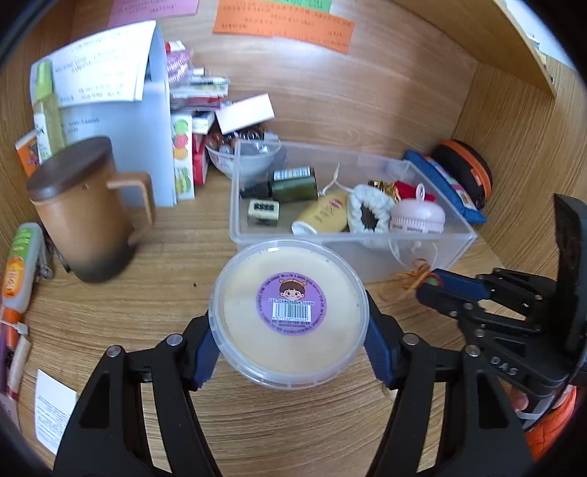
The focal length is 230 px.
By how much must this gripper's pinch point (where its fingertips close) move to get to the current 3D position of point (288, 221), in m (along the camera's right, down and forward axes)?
(-0.005, -0.054, 0.137)

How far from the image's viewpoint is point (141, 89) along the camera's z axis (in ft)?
0.382

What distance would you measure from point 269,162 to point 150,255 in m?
0.179

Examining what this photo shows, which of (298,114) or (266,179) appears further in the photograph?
(298,114)

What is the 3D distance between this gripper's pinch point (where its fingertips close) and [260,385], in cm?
7.6

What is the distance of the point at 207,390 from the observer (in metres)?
0.124

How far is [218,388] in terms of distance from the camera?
0.128 meters

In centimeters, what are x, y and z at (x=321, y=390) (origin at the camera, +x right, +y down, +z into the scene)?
(2.1, 11.5, 14.1)

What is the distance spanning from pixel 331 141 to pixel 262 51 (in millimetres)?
203

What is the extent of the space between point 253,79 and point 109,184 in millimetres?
260

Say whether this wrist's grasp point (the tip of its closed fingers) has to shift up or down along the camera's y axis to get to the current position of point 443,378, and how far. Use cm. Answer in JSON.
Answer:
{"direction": "down", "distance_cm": 1.8}

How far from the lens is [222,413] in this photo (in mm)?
115

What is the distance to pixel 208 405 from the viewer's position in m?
0.117

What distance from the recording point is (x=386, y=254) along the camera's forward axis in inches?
7.30

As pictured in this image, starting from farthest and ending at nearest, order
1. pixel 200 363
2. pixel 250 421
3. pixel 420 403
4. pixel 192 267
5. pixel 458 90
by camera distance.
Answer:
pixel 458 90 → pixel 192 267 → pixel 250 421 → pixel 200 363 → pixel 420 403

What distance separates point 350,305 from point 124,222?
0.195 meters

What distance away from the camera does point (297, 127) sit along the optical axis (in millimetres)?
348

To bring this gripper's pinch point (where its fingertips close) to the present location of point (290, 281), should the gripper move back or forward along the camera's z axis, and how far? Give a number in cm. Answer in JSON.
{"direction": "back", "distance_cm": 3.4}

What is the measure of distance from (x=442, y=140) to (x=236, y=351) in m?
0.570

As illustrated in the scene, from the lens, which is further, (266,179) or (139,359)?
(266,179)

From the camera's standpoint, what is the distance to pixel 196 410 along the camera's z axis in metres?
0.111

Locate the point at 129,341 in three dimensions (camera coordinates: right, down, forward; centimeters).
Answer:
(-13.2, 8.4, 13.1)

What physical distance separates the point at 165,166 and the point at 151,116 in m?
0.063

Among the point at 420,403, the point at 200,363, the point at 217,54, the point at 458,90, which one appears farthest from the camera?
the point at 458,90

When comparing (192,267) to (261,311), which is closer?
(261,311)

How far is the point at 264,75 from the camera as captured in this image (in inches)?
10.81

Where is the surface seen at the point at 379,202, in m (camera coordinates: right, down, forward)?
(0.095, -0.039, 0.232)
